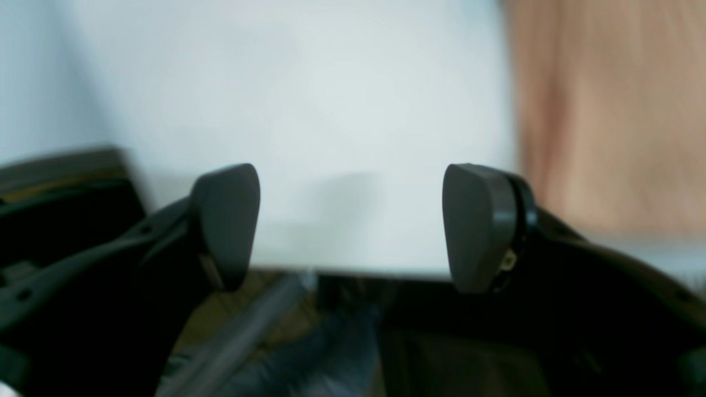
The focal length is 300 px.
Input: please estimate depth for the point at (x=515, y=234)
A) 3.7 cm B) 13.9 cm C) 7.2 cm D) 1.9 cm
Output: C)
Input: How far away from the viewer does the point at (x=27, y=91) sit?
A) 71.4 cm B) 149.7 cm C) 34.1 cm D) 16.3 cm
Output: C)
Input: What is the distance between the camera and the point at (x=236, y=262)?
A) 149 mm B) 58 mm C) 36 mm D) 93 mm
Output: D)
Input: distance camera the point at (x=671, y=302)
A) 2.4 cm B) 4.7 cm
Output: B)
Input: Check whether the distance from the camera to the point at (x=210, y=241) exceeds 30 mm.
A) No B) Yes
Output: B)
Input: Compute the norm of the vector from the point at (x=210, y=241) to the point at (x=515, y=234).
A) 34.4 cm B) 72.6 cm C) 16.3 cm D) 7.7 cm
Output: D)
